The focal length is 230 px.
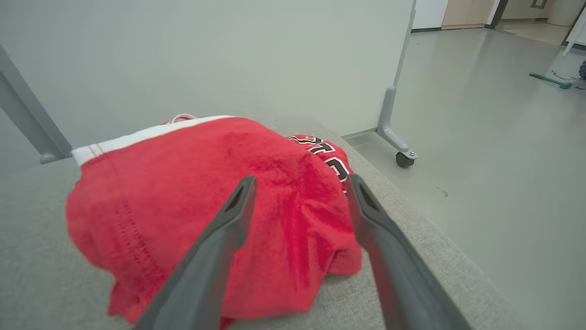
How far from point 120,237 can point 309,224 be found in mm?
110

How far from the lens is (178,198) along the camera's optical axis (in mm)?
131

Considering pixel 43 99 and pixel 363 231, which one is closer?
pixel 363 231

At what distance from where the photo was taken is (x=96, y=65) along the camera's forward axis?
451 millimetres

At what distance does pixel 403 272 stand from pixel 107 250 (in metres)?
0.132

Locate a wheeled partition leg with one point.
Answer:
(395, 138)

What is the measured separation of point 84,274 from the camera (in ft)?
0.542

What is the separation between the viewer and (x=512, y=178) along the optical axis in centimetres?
84.5

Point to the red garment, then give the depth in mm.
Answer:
[206, 211], 133 mm

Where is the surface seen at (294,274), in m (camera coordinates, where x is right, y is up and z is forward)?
(0.000, -0.070, 0.142)

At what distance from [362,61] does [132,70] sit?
0.614 m

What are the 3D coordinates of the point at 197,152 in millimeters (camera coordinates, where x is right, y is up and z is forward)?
(-67, 8, 156)

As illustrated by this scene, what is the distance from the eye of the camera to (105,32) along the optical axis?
425 millimetres

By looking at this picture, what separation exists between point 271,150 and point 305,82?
1.780 feet

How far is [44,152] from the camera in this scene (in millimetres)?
511

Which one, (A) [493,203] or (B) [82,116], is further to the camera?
(A) [493,203]

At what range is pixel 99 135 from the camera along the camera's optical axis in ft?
1.750

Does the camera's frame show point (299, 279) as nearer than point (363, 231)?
No

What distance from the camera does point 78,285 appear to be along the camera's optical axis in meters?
0.158
